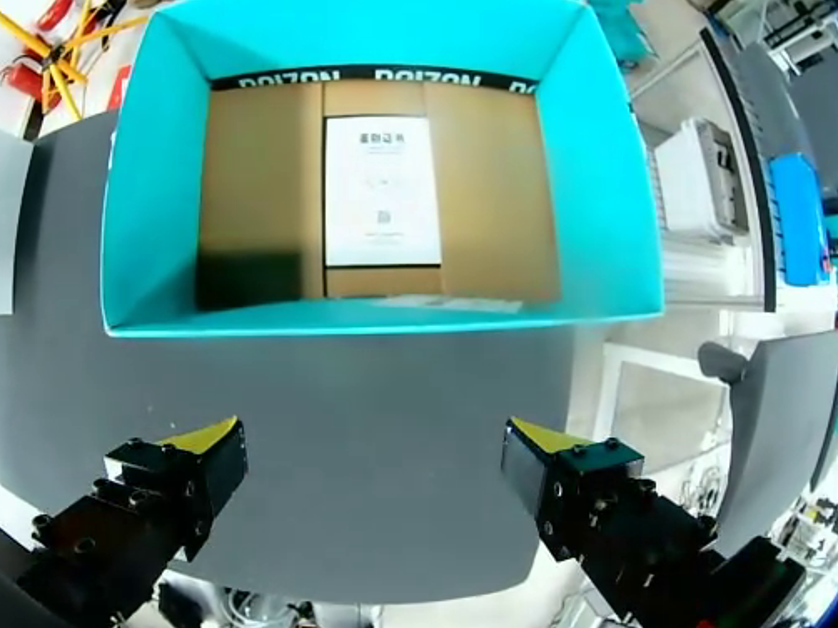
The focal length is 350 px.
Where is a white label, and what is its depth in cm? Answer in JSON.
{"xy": [381, 202], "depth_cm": 34.6}
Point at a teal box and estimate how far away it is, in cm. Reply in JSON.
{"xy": [533, 40], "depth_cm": 25.5}
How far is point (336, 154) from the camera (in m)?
0.344
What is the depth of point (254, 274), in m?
0.343
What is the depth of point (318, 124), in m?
0.342
